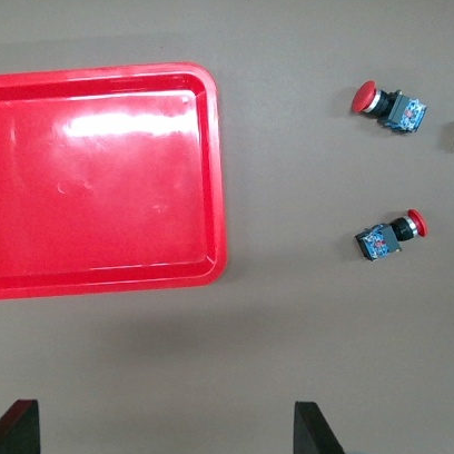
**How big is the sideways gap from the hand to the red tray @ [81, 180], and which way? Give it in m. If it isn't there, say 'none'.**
0.13 m left.

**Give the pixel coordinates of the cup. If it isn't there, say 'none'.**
none

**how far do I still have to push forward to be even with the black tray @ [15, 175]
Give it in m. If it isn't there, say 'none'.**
none

